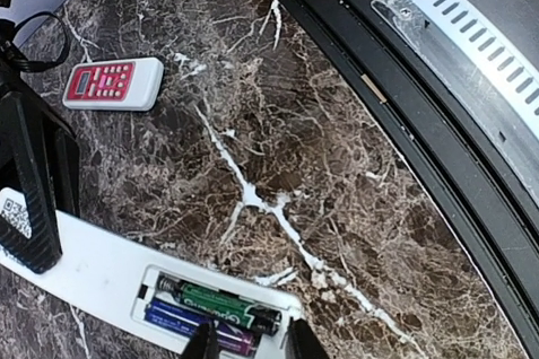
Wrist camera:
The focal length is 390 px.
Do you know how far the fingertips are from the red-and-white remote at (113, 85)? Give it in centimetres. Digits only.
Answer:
33.7
